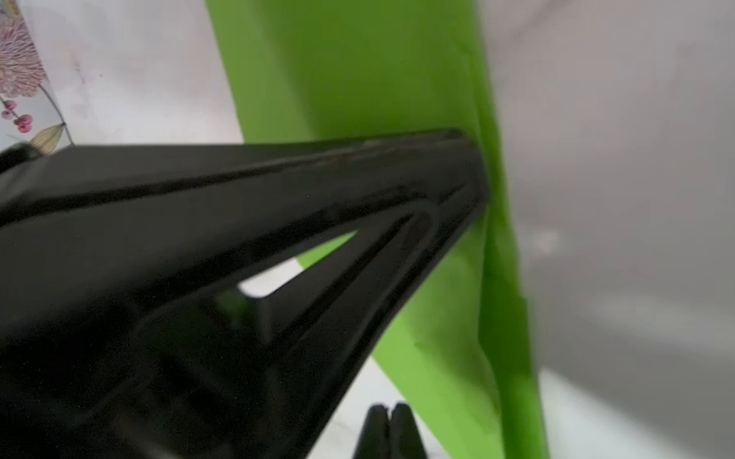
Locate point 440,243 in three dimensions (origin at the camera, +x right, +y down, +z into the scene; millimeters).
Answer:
(15, 2, 84)

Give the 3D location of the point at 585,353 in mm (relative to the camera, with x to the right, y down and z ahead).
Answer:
(46, 24, 87)

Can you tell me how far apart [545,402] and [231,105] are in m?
0.14

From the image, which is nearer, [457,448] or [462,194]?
[462,194]

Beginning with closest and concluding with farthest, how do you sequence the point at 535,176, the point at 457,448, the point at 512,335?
the point at 535,176 < the point at 512,335 < the point at 457,448

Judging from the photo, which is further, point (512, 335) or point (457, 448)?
point (457, 448)

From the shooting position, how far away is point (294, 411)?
0.278 feet

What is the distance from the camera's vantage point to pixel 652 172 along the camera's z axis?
0.06 meters

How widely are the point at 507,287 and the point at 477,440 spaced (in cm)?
5.5

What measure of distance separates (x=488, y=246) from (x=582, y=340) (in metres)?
0.03

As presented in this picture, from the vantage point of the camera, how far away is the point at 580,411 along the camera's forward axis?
0.09 m

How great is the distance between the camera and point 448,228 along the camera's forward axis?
3.27 inches

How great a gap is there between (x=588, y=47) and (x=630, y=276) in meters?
0.04

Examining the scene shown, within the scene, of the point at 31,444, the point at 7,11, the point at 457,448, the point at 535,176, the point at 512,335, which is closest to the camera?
the point at 31,444

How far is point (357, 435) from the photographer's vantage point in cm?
19.5

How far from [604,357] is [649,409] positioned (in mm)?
12

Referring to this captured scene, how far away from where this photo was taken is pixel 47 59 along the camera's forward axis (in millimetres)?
409

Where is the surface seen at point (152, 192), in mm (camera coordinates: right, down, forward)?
(-35, -6, 69)

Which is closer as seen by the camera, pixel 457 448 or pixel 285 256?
pixel 285 256

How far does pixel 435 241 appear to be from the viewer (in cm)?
8.4

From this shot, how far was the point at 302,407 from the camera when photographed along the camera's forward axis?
0.08 metres

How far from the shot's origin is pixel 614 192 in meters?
0.07

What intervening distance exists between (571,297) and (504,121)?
3.6cm
